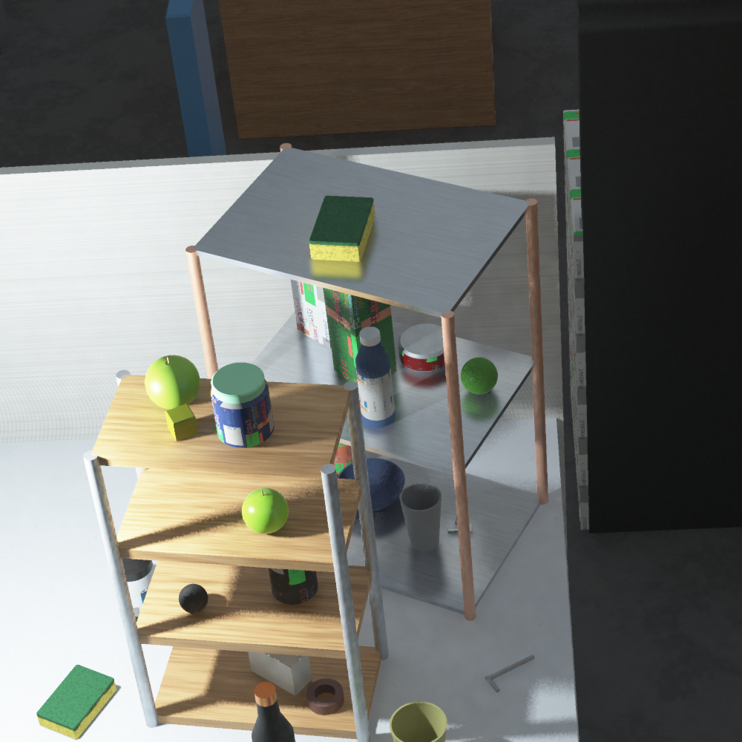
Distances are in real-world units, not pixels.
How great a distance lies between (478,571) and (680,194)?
855 millimetres

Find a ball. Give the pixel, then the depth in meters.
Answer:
(193, 598), 2.970 meters

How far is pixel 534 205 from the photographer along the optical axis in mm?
3003

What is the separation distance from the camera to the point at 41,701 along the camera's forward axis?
3.151m

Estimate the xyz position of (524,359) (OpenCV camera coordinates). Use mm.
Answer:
(239, -18, 3199)

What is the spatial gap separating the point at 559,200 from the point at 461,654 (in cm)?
220.8

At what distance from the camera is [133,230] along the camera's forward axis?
10.871 feet

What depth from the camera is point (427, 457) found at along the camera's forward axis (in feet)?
9.993

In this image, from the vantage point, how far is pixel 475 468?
3.469 m

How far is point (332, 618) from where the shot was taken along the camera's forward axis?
296.8 centimetres

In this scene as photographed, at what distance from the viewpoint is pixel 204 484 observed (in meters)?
2.947

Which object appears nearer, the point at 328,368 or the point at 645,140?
the point at 328,368

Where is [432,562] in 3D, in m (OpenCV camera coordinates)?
(0.099, 0.307, 3.295)

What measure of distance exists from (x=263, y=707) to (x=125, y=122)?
3.044m

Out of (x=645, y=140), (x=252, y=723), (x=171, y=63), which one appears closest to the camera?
(x=252, y=723)

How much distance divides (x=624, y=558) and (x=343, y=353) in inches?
48.90

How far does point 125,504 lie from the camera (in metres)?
3.473

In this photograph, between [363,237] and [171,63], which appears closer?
[363,237]
